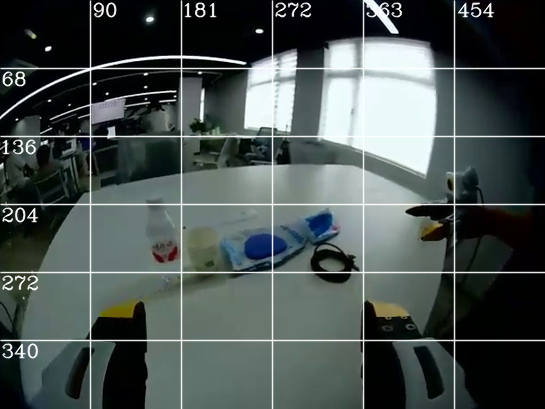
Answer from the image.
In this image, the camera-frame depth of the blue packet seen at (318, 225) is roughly 50.9 centimeters.
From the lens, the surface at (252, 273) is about 36.2 centimeters away.
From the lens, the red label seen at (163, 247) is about 27.4 centimeters away.
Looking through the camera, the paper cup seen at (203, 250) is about 31.3 centimeters away.
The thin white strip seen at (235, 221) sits 52.6 centimeters from the camera.
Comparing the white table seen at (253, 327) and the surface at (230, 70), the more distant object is the surface at (230, 70).
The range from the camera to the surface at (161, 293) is 28.3 centimeters.
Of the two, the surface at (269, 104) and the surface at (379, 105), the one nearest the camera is the surface at (379, 105).
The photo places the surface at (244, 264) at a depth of 36.3 centimeters.
